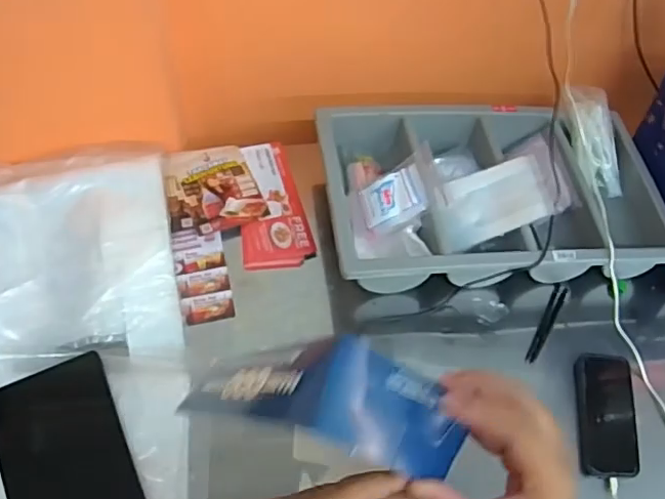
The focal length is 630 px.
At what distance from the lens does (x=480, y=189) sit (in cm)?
83.4

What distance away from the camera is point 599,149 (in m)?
0.893

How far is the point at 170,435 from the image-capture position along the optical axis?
0.681 meters

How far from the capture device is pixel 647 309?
89.6 cm

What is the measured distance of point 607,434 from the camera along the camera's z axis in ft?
2.341

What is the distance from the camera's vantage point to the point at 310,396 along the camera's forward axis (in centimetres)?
34.7

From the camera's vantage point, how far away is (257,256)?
84.5 centimetres

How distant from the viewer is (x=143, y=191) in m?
0.836

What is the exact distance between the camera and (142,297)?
765 mm
